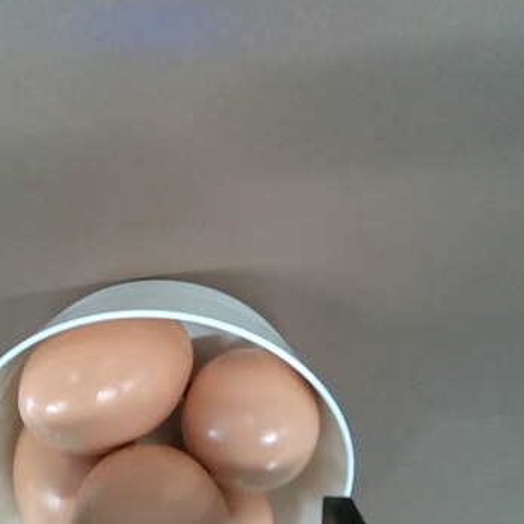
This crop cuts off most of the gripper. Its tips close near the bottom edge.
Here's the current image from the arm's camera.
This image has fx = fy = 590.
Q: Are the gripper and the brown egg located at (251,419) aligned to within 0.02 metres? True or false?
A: False
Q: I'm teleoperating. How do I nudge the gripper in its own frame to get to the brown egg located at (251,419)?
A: 26 millimetres to the right, then 24 millimetres up, then 6 millimetres forward
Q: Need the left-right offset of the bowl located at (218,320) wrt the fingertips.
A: 16 millimetres to the right
